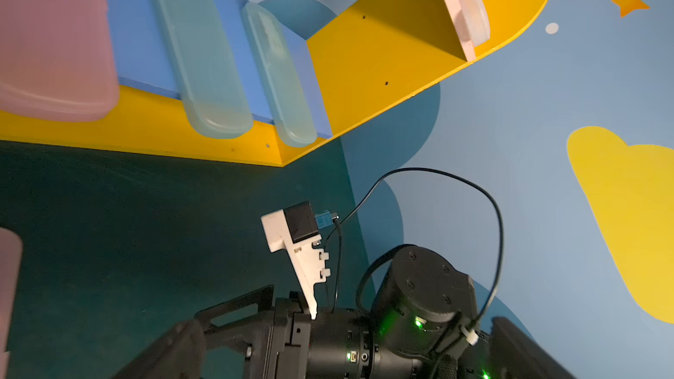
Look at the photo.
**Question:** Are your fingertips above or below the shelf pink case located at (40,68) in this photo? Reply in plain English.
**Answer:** The fingertips appear below the shelf pink case located at (40,68) in the photo.

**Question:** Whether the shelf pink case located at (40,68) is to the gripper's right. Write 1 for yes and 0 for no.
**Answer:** 0

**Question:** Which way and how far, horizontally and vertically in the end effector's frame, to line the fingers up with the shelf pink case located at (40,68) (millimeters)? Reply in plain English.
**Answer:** The gripper should go 200mm to the left and 53mm up.

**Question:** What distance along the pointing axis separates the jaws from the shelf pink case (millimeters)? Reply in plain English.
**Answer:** About 132mm, forward only.

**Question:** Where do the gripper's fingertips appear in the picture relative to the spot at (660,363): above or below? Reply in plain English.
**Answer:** In the picture, the gripper's fingertips are above the spot at (660,363).

